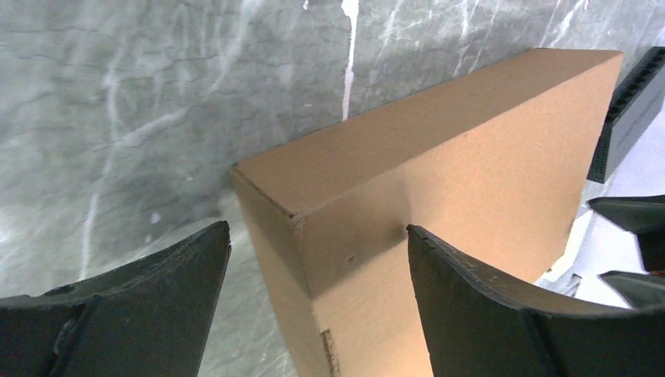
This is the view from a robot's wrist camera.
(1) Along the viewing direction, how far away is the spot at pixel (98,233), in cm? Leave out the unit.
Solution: 14
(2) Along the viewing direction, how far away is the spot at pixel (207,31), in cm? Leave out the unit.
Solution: 13
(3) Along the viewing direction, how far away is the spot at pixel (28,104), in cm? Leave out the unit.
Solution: 11
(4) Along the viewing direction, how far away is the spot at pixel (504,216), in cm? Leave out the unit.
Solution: 21
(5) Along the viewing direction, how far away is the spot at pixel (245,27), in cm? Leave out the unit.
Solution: 14
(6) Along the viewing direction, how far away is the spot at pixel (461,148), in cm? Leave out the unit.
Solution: 16
